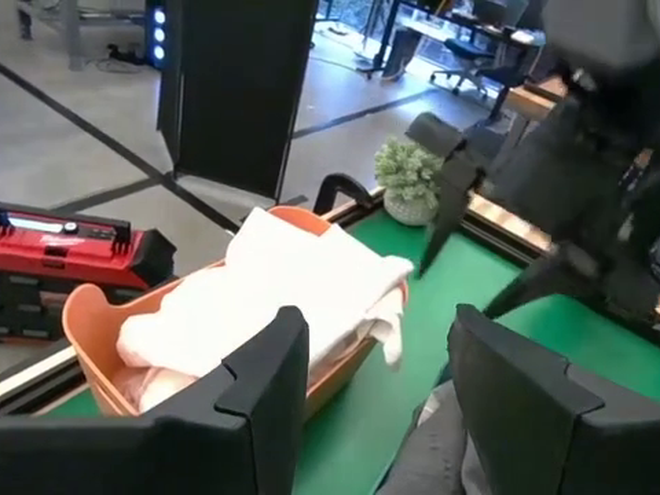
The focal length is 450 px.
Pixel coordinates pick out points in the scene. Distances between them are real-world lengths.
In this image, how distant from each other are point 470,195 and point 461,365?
23.0cm

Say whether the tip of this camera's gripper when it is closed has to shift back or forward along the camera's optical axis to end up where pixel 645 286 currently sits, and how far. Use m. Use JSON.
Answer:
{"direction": "forward", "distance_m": 0.148}

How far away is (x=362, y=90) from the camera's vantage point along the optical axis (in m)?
4.245

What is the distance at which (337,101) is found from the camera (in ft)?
12.601

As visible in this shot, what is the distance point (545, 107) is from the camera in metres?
1.894

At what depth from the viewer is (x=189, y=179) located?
93.13 inches

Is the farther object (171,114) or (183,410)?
(171,114)

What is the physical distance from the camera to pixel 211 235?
2.015 m

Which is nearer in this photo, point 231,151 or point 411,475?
point 411,475

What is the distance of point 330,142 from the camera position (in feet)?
10.270

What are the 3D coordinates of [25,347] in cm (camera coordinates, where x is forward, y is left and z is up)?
(133.7, 91.8, -30.0)

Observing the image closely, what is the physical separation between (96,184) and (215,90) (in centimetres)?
72.3

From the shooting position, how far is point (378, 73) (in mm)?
4702

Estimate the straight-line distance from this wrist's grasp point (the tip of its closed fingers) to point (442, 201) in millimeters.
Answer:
216

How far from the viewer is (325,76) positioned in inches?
169.03

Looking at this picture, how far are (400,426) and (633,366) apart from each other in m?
0.395

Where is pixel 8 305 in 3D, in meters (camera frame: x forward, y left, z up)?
(1.228, 0.888, -0.162)

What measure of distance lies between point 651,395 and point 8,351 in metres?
1.572

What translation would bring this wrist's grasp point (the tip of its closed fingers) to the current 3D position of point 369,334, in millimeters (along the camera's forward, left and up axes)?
(259, -21, -52)

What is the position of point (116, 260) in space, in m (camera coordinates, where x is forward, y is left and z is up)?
(1.186, 0.569, -0.035)

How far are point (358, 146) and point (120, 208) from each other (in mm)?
1721

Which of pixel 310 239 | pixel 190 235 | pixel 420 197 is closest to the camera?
pixel 310 239

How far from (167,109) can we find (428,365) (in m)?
2.364

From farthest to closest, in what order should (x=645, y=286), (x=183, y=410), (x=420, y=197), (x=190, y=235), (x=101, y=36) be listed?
(x=101, y=36) → (x=190, y=235) → (x=420, y=197) → (x=645, y=286) → (x=183, y=410)

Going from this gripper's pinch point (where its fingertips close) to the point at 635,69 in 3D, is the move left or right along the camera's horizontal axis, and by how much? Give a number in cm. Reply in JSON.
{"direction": "right", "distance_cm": 12.9}

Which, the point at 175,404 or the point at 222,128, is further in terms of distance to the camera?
the point at 222,128

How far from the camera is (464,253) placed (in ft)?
2.453
